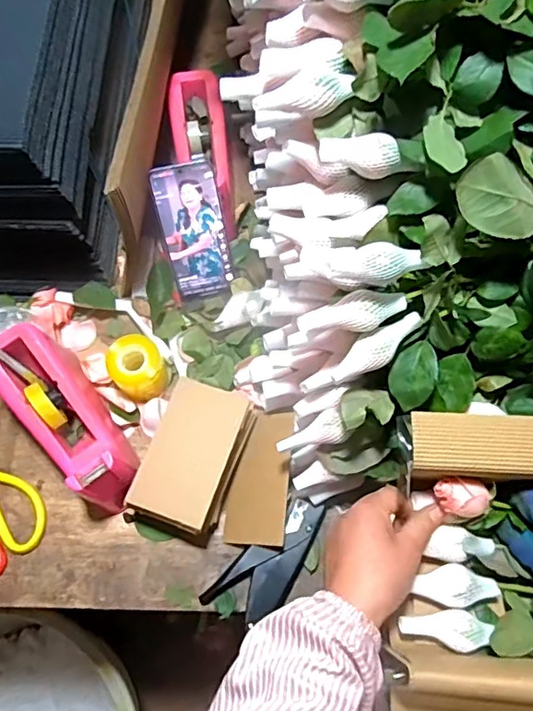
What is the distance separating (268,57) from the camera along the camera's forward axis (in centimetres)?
42.2

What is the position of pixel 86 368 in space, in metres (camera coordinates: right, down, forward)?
(-0.210, 0.015, 0.637)

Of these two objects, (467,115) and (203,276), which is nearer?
(467,115)

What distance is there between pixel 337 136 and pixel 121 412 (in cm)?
37.3

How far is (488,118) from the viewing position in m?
0.428

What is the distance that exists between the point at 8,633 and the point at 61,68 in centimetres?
112.0

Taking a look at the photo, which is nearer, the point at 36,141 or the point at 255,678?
the point at 255,678

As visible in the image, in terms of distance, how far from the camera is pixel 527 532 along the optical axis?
463 millimetres

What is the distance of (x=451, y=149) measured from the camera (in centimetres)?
39.9

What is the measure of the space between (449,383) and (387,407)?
0.065 meters

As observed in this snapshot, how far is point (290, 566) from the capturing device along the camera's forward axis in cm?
56.0

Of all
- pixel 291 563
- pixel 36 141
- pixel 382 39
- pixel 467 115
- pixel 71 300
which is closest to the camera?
pixel 382 39

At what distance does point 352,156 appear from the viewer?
421mm

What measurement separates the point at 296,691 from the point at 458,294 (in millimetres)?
325

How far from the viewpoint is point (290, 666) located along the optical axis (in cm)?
37.7

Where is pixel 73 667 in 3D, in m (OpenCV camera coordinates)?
(-0.401, 0.646, 1.132)

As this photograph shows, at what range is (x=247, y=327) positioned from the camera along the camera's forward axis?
0.656m

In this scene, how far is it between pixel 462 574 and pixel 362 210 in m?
0.318

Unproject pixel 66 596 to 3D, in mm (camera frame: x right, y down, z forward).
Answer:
(-206, 248, 563)

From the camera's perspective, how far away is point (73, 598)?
563 millimetres

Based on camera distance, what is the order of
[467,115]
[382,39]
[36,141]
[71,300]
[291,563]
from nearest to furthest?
1. [382,39]
2. [467,115]
3. [36,141]
4. [291,563]
5. [71,300]

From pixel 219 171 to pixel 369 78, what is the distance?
0.328 metres

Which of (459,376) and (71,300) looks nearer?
(459,376)
